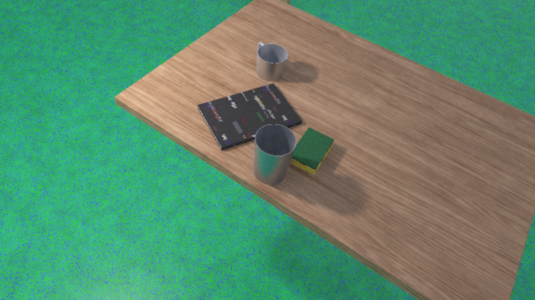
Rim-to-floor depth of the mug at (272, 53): 2.7 in
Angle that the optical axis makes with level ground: 51 deg
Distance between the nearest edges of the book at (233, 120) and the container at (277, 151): 2.4 in
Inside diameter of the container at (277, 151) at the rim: 3.5 in
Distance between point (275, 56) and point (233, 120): 10.7 in
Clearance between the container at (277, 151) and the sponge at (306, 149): 0.5 in
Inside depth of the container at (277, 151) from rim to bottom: 4.4 in
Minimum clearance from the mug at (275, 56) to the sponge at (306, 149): 8.2 in
